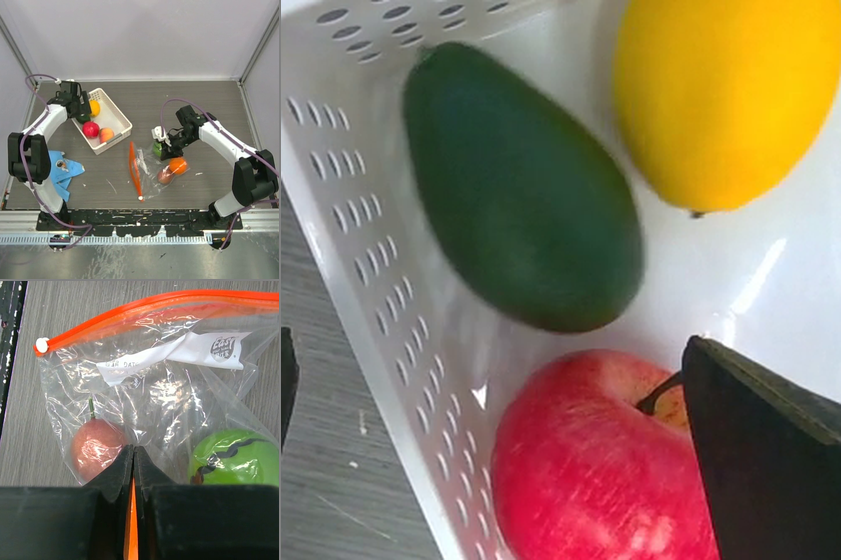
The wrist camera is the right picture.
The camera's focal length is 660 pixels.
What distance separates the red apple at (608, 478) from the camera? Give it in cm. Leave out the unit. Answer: 18.3
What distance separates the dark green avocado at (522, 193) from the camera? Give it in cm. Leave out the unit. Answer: 19.0
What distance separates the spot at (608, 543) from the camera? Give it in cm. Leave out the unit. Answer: 18.4
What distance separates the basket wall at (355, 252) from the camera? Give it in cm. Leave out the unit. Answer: 16.9
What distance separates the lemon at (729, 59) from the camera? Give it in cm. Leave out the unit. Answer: 18.4
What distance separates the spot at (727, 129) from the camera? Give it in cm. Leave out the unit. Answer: 18.9
